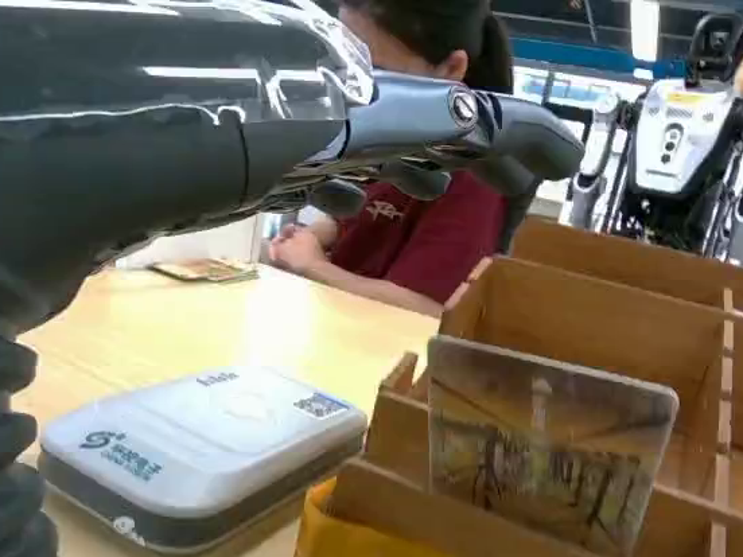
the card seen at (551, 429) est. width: 2 inches.
